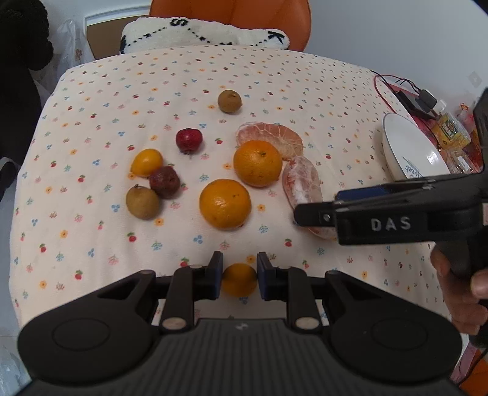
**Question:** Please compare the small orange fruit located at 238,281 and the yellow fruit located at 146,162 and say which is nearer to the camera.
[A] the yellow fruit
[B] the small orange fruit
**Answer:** B

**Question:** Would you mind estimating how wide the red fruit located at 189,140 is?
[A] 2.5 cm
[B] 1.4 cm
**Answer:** A

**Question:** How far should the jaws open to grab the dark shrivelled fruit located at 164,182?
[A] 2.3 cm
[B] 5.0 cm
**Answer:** A

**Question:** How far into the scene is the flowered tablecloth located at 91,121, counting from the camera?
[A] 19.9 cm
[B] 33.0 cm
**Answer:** A

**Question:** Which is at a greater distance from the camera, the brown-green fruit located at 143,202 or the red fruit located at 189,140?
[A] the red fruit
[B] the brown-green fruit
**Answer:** A

